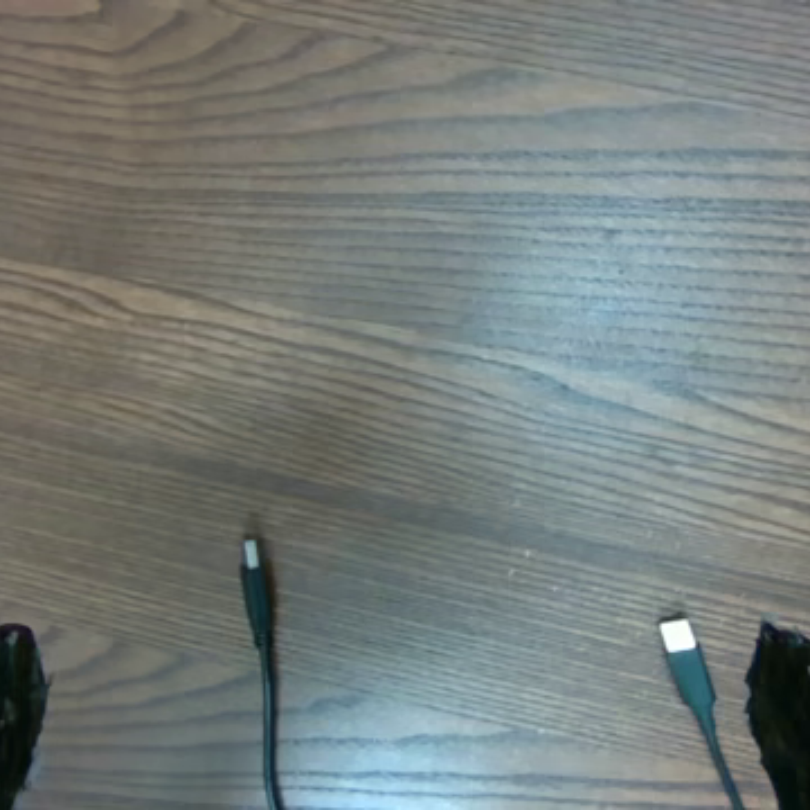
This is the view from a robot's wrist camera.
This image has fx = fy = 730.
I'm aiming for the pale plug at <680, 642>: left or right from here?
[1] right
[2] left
[1] right
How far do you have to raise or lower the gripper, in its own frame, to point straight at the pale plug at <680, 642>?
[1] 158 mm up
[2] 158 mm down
[2] 158 mm down
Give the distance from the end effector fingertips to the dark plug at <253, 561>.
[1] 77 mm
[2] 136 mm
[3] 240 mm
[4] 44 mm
[3] 240 mm
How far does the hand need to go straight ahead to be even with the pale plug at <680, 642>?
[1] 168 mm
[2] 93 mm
[1] 168 mm
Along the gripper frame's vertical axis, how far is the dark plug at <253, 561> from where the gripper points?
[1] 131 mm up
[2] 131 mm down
[2] 131 mm down
